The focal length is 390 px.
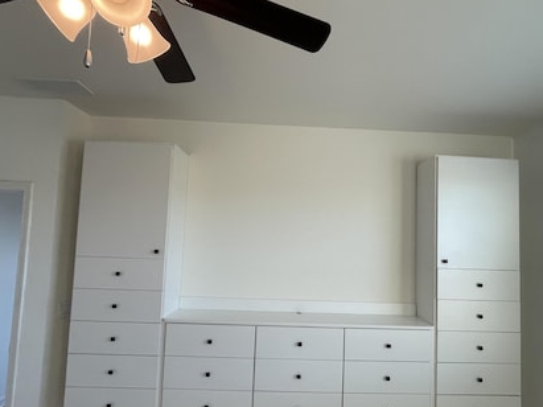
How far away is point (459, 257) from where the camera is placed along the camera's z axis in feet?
8.24

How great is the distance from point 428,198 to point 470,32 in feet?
4.30

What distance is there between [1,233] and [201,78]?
2.68 m

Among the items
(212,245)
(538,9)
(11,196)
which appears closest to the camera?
(538,9)

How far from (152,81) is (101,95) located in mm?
494

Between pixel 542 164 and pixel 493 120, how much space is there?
469 millimetres

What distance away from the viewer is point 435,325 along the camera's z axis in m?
2.46

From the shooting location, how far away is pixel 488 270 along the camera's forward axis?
98.2 inches

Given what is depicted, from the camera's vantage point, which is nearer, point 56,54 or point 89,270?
point 56,54

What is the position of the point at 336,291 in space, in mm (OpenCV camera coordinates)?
(507, 680, 2907)

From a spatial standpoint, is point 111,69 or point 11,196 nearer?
point 111,69

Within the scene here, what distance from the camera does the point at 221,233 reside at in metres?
3.00

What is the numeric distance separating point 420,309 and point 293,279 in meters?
0.97

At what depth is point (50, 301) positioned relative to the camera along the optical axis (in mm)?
2663

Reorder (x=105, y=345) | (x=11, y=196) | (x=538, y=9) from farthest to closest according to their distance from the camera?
(x=11, y=196) → (x=105, y=345) → (x=538, y=9)

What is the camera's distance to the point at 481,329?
245 centimetres

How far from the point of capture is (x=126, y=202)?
2.65 metres

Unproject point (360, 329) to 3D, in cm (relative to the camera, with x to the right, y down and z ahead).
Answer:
(59, 84, 247)

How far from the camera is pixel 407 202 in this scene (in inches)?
117

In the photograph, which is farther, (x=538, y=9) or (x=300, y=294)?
(x=300, y=294)

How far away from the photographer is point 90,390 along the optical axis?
249 centimetres

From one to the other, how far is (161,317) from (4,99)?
1.81m

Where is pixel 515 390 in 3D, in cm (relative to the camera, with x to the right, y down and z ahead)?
(163, 124, 239)
